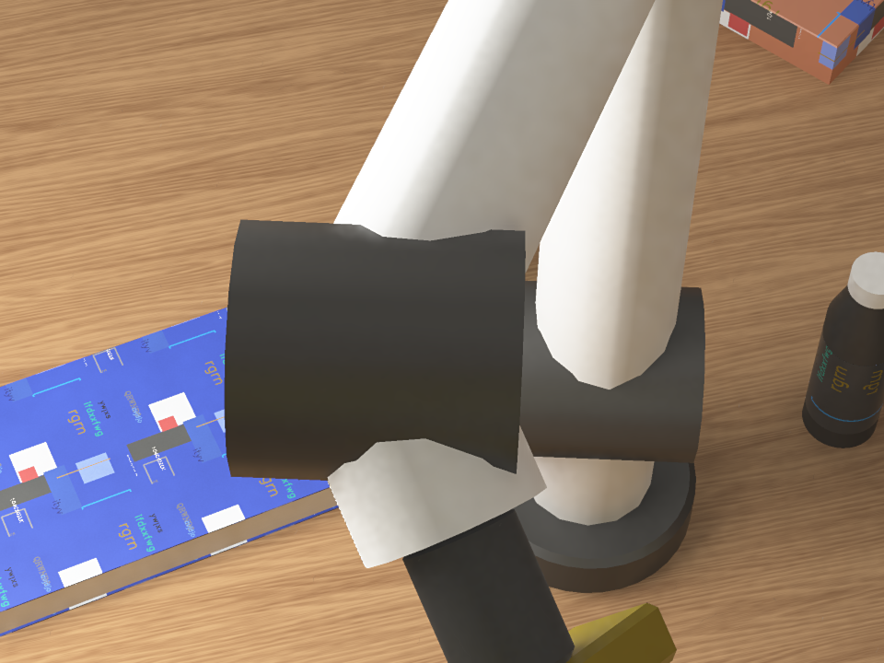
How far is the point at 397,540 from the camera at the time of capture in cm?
81.5

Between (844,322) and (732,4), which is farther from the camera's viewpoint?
(732,4)

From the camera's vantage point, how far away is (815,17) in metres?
1.53

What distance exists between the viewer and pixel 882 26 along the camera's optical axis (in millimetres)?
1570

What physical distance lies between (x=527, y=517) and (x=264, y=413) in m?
0.51

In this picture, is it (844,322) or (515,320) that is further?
(844,322)

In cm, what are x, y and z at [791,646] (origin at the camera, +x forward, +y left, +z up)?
(128.8, -19.6, -17.7)

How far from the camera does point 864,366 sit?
1.30 metres

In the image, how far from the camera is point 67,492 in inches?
51.62

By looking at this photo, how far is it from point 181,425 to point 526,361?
0.25m

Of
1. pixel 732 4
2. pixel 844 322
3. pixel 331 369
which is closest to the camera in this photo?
pixel 331 369

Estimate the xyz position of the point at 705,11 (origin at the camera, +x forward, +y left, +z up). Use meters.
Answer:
(1.010, -0.116, 0.141)

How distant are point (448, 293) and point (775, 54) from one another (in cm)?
80.6

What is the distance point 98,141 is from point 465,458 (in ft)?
2.46

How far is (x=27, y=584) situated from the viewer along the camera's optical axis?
4.182 ft

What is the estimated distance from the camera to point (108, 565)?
4.208 feet

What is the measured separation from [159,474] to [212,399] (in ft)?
0.20

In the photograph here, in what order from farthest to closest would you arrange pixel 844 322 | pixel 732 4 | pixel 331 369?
pixel 732 4, pixel 844 322, pixel 331 369

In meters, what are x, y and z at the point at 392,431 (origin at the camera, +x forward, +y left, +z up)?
(0.807, 0.017, -0.035)

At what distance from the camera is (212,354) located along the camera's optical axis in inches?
53.96

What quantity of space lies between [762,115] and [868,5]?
4.10 inches

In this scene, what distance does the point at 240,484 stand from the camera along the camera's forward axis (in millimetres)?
1316
